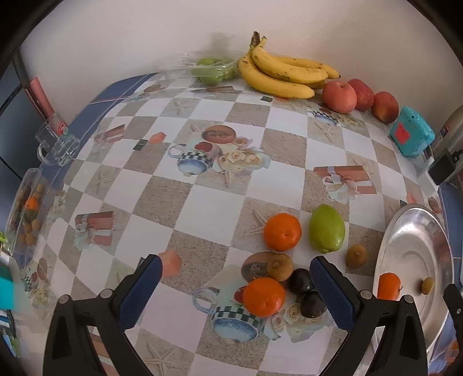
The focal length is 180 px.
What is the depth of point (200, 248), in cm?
18.3
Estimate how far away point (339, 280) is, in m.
0.08
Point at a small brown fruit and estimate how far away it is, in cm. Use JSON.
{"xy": [280, 267], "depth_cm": 14.9}
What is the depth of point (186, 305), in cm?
15.5
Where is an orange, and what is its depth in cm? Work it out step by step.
Pixel: (282, 231)
Opposite edges: (276, 250), (288, 214)
Apparent size = √((288 - 276)² + (250 - 214)²) = 38 px
True size ≈ 3.6 cm
Distance from the camera = focal length × true size / apparent size = 180 × 3.6 / 38 = 17.1 cm
